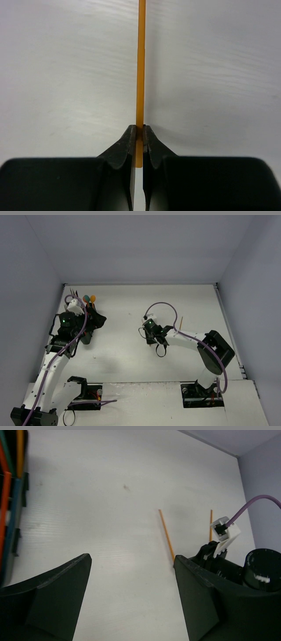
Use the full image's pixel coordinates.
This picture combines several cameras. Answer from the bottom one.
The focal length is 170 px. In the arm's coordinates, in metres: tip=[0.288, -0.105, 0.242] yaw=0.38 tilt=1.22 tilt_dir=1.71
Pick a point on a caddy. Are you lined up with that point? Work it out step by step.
Caddy: pixel (16, 542)
Where the gripper would land if it went straight down: (74, 572)
Gap right in the image ≈ -0.097 m
Gap up in the image ≈ 0.034 m
Image right, in the arm's axes = (cos(yaw), sin(yaw)) = (cos(0.38), sin(0.38)) = (0.929, 0.371)
Image up, in the arm's axes = (-sin(yaw), cos(yaw)) = (-0.371, 0.929)
Move = gap right · image right + gap up · image up = -0.097 · (0.929, 0.371) + 0.034 · (-0.371, 0.929) = (-0.103, -0.004) m
Target = tip + move = (0.288, -0.105) + (-0.103, -0.004) = (0.185, -0.109) m
Length of the move = √((-0.103)² + (-0.004)²) = 0.103 m
Lined up (within 0.02 m)? 0.103 ≥ 0.02, so no
